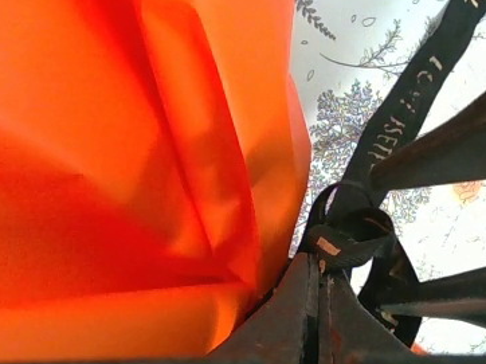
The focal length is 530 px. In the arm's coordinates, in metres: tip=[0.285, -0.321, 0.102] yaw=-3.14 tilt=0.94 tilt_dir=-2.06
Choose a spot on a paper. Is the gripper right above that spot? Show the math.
Paper: pixel (63, 108)
Going straight down, the gripper lands at: (274, 254)
Gap right in the picture ≈ -0.063 m
Gap up in the picture ≈ 0.043 m
Picture right, in the arm's axes = (cos(yaw), sin(yaw)) = (cos(-3.14), sin(-3.14)) = (-1.000, -0.002)
Picture up, in the arm's axes = (-sin(yaw), cos(yaw)) = (0.002, -1.000)
Move = gap right × picture right + gap up × picture up = -0.063 × (-1.000, -0.002) + 0.043 × (0.002, -1.000) = (0.063, -0.043) m
Target = tip + move = (0.285, -0.321) + (0.063, -0.043) = (0.348, -0.364) m
Distance to move = √(0.063² + (-0.043)²) = 0.076 m
Lined up (within 0.02 m)? 0.076 ≥ 0.02, so no
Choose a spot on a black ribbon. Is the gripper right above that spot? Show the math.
Black ribbon: pixel (427, 96)
Going straight down, the gripper lands at: (274, 254)
Gap right in the picture ≈ 0.120 m
Gap up in the picture ≈ 0.065 m
Picture right, in the arm's axes = (cos(yaw), sin(yaw)) = (cos(-3.14), sin(-3.14)) = (-1.000, -0.002)
Picture up, in the arm's axes = (-sin(yaw), cos(yaw)) = (0.002, -1.000)
Move = gap right × picture right + gap up × picture up = 0.120 × (-1.000, -0.002) + 0.065 × (0.002, -1.000) = (-0.120, -0.065) m
Target = tip + move = (0.285, -0.321) + (-0.120, -0.065) = (0.165, -0.386) m
Distance to move = √((-0.120)² + (-0.065)²) = 0.136 m
Lined up (within 0.02 m)? 0.136 ≥ 0.02, so no
